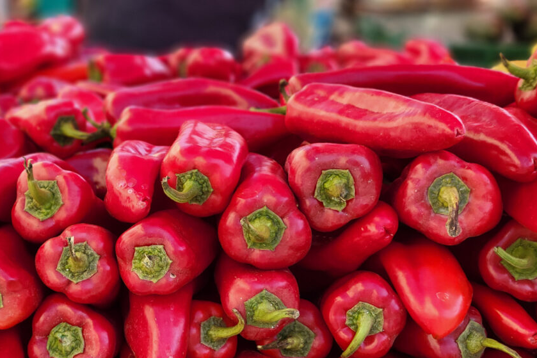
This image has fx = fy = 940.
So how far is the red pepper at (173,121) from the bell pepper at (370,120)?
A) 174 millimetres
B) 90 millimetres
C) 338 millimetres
A
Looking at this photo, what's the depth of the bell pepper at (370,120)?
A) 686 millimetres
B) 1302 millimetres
A
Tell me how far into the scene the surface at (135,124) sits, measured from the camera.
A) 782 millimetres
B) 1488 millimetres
A
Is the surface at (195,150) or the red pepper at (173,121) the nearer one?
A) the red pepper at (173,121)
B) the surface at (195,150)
B
